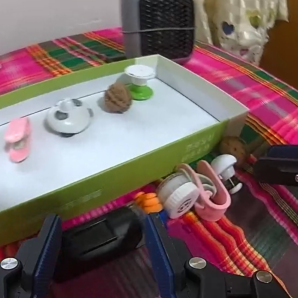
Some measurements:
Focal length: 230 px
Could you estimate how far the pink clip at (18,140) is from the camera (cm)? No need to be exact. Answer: Approximately 16 cm.
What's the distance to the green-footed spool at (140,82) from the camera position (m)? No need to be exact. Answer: Approximately 0.25 m.
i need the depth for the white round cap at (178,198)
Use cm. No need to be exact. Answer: Approximately 14 cm.
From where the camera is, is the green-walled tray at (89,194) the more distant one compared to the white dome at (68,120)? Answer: No.
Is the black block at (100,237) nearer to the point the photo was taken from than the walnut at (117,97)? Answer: Yes.
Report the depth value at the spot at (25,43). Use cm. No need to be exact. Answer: Approximately 46 cm.
